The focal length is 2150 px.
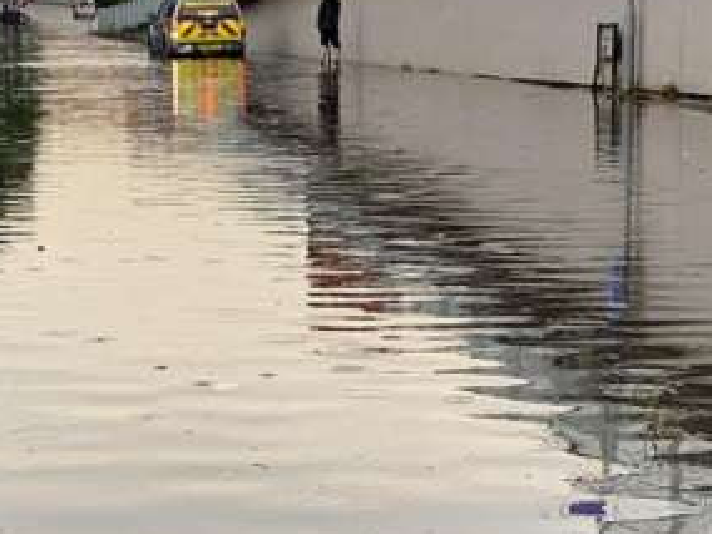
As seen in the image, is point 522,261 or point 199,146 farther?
point 199,146

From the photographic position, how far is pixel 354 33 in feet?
160

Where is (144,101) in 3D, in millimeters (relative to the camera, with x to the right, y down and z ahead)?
(-3151, -2461, 31951)

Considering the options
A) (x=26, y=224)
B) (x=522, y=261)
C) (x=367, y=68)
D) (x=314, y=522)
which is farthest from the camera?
(x=367, y=68)

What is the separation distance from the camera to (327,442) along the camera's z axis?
6.70 meters

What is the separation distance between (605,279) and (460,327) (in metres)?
1.76

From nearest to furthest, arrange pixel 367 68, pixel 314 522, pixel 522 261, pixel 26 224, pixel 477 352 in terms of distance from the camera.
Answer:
pixel 314 522 → pixel 477 352 → pixel 522 261 → pixel 26 224 → pixel 367 68

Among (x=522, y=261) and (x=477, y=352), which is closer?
(x=477, y=352)

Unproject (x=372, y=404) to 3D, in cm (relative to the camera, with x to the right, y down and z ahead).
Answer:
(6, 47, 733)

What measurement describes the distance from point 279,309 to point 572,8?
79.2 feet

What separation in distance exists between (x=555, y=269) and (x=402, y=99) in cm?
2075

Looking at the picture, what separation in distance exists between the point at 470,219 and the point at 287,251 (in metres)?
2.25

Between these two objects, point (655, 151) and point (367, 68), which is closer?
point (655, 151)

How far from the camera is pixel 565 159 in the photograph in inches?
748

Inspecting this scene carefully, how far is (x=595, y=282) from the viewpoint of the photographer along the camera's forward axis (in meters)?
10.6

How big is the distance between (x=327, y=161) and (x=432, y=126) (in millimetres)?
5692

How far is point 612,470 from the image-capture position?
6.32 m

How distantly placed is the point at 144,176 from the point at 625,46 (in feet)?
46.7

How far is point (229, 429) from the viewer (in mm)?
6922

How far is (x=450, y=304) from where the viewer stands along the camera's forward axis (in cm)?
989

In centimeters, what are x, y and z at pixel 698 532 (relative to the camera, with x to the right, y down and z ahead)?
(88, 68, 555)

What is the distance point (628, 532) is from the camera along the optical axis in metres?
5.52

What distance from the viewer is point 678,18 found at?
28606 mm
